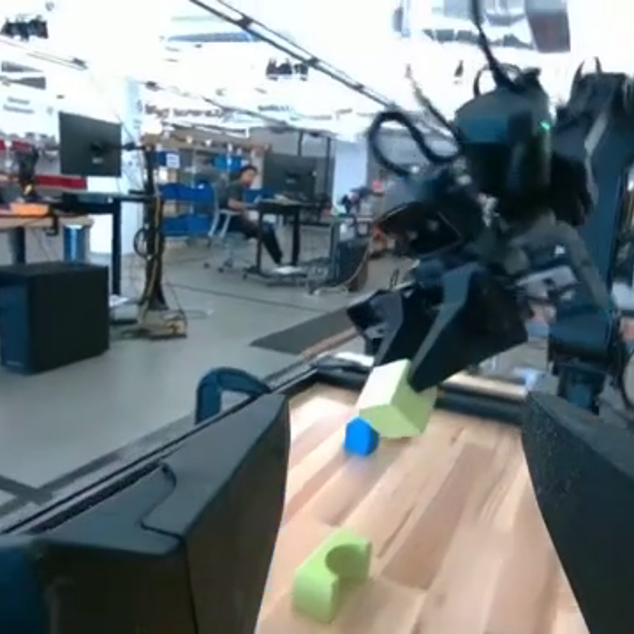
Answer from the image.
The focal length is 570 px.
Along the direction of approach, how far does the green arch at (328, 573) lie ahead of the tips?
20.5 centimetres.
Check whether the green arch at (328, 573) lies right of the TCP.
No.
